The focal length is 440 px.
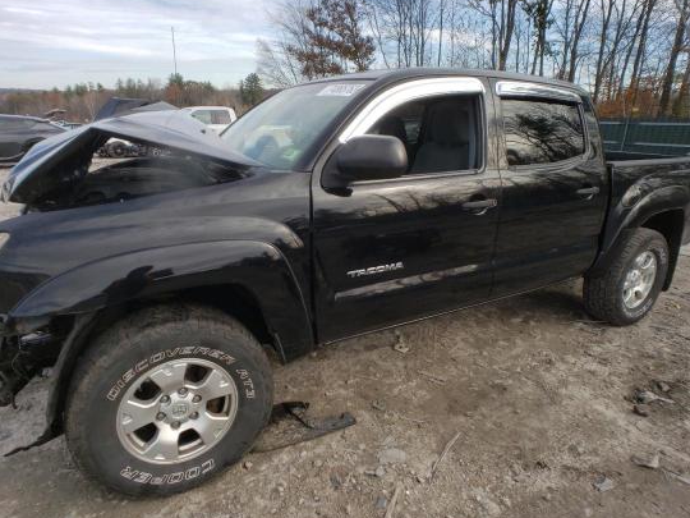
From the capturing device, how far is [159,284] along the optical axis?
5.72 feet

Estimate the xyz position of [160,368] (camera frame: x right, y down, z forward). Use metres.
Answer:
(-0.76, 0.45, 1.83)

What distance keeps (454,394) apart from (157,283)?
185cm

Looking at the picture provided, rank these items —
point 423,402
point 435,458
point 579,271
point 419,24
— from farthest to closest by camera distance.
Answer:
1. point 419,24
2. point 579,271
3. point 423,402
4. point 435,458

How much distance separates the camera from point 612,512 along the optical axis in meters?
1.94

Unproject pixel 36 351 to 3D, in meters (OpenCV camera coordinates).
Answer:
(-1.31, 0.39, 1.90)

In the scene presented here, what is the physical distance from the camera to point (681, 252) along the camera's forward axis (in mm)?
5667

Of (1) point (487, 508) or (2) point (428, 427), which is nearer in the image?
(1) point (487, 508)

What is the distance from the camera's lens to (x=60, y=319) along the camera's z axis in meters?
1.89

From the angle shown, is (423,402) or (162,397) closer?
(162,397)

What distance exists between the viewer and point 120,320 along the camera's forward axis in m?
1.84

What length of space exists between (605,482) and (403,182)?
172cm

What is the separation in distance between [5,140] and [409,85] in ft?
42.4

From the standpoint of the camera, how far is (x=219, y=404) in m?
2.13

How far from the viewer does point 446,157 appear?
2.78 meters

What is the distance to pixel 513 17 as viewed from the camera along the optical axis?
1656 cm

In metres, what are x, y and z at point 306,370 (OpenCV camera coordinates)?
(-0.26, 0.73, 2.96)

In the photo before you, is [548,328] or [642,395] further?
[548,328]

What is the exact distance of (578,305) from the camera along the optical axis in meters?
3.92

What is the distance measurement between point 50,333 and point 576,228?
10.1ft

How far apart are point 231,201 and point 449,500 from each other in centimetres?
163

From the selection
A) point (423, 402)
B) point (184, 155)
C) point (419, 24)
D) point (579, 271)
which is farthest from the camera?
point (419, 24)

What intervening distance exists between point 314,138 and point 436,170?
0.95 meters
